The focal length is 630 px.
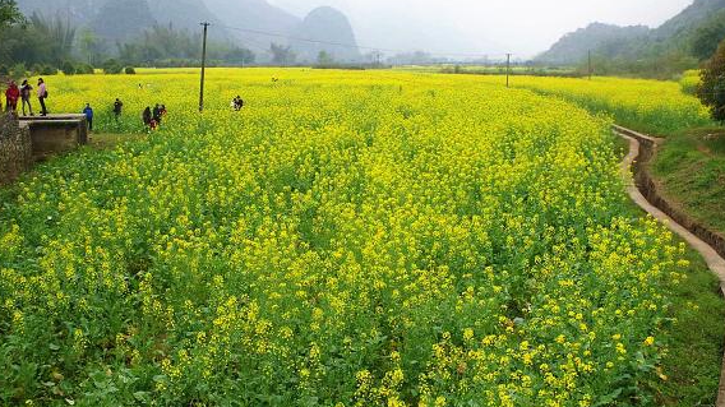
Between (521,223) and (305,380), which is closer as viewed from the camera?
(305,380)

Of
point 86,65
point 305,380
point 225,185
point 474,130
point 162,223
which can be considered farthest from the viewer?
point 86,65

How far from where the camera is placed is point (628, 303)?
33.7 ft

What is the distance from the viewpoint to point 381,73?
6633 cm

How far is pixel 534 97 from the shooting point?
38.3 m

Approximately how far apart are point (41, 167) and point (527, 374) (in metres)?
18.1

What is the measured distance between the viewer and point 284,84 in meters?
45.4

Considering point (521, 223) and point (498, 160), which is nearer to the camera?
point (521, 223)

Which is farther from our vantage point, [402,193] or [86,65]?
[86,65]

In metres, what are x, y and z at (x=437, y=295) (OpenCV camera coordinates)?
(1.16, 1.43, 10.01)

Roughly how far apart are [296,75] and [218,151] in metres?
37.6

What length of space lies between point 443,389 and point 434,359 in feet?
2.51

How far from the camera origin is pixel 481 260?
1174 cm

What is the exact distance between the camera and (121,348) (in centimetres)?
886

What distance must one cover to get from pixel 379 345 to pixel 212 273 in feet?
11.1

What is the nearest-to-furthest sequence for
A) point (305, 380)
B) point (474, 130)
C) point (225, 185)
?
point (305, 380) < point (225, 185) < point (474, 130)

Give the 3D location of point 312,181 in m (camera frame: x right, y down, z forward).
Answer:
(-1.47, -0.63, 18.16)

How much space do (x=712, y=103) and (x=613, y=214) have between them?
1173 centimetres

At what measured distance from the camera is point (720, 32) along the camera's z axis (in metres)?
72.7

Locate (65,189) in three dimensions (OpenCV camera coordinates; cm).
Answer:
(-808, -38, 1677)

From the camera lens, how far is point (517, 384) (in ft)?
26.8

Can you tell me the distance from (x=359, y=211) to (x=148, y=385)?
315 inches

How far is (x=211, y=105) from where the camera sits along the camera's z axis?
3316cm
